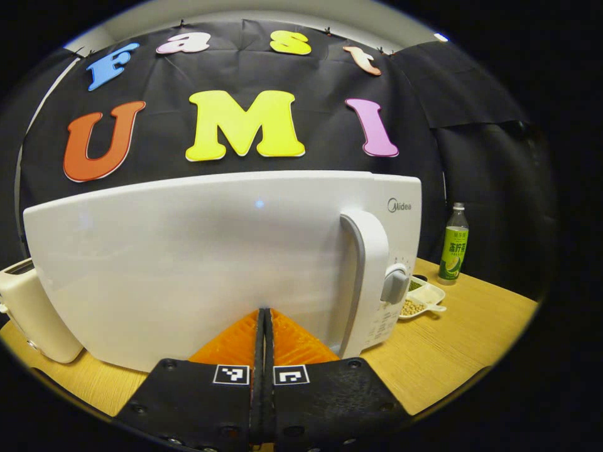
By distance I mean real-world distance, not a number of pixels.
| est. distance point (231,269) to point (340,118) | 63.6 centimeters |
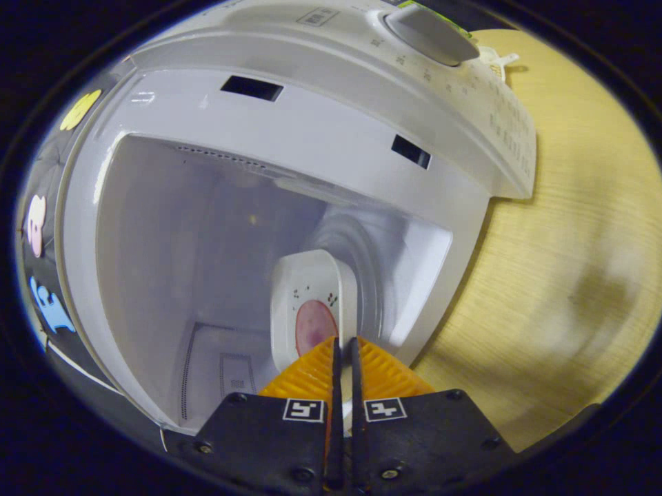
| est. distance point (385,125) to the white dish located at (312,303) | 16.4 centimeters |
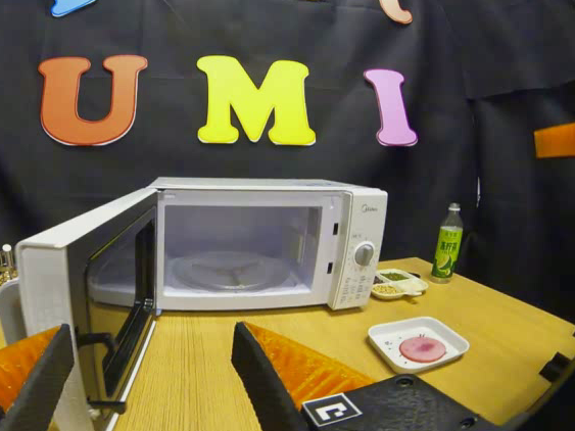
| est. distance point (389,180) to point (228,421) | 85.4 centimeters |
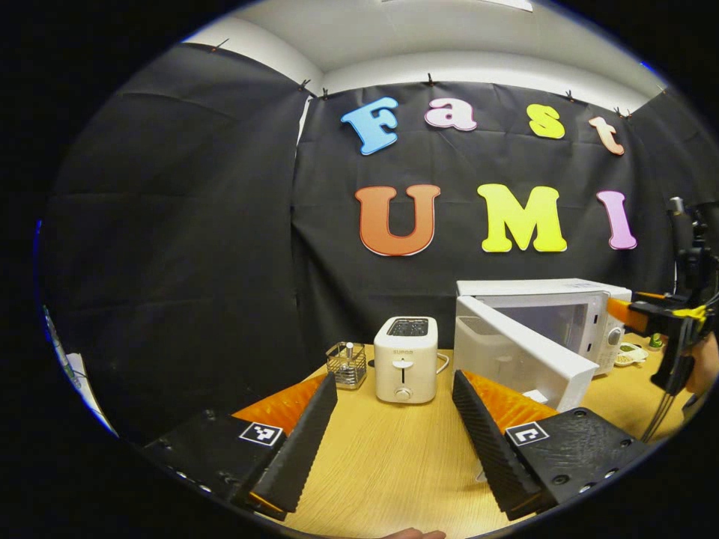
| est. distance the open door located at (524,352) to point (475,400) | 10.5 centimeters |
